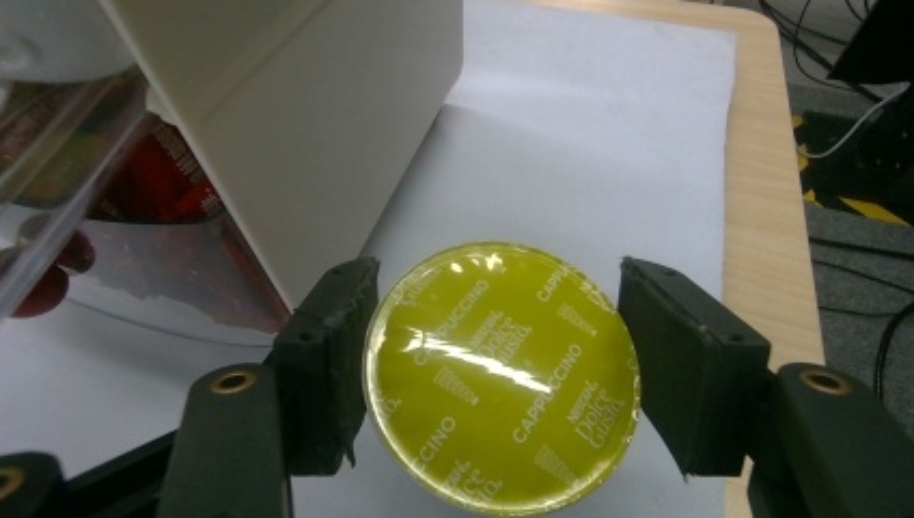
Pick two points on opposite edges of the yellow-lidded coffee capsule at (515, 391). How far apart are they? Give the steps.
Actual size ≈ 4.9 cm
Opposite edges: (402, 278), (602, 478)
Apparent size = √((602 − 402)² + (478 − 278)²) = 283 px
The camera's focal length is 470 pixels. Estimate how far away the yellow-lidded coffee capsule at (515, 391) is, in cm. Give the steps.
Distance from the camera = focal length × actual size ÷ apparent size = 470 × 4.9 ÷ 283 = 8.1 cm
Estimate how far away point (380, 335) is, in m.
0.086
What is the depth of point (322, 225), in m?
0.134
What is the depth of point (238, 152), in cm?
9.3
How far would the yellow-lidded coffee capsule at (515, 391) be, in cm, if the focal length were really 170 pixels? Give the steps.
Distance from the camera = focal length × actual size ÷ apparent size = 170 × 4.9 ÷ 283 = 2.9 cm
